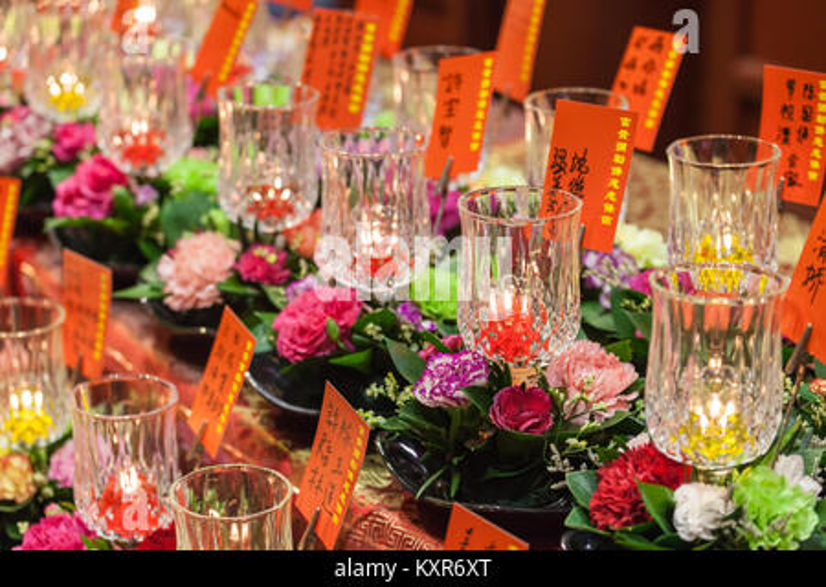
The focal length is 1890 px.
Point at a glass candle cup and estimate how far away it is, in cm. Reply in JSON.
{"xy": [714, 364], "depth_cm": 86.6}
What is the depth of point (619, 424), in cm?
97.5
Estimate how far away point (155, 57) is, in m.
1.351
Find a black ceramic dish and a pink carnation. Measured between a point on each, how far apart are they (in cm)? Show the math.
Black ceramic dish: at (498, 514), depth ≈ 95.9 cm
Pink carnation: at (591, 382), depth ≈ 95.7 cm
Gap in the image plane ≈ 8.2 cm
Depth gap = 95.9 - 95.7 = 0.2 cm
Distance = √(gap in the image plane² + depth gap²) = √(8.2² + 0.2²) = 8.2 cm
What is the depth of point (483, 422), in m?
0.969
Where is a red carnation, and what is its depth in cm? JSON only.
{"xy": [625, 487], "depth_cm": 88.8}
